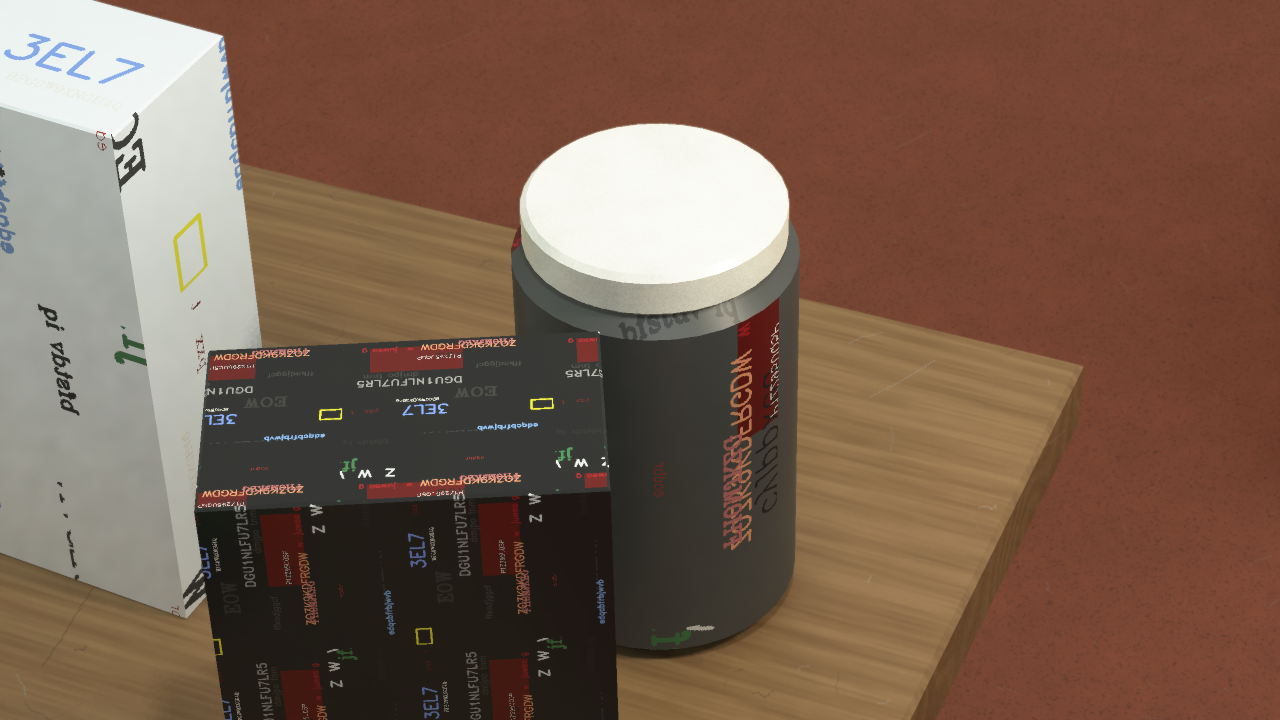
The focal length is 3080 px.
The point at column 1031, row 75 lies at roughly 235.1 centimetres from the camera.
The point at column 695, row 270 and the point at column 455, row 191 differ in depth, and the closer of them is the point at column 695, row 270.
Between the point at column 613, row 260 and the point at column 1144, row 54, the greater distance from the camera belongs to the point at column 1144, row 54.
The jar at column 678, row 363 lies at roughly 90.1 centimetres from the camera.
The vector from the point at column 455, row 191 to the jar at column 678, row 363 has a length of 136.1 centimetres.
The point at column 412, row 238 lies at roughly 115.6 centimetres from the camera.
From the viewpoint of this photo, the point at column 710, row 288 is 89.2 centimetres away.
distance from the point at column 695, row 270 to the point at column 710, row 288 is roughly 0.8 centimetres
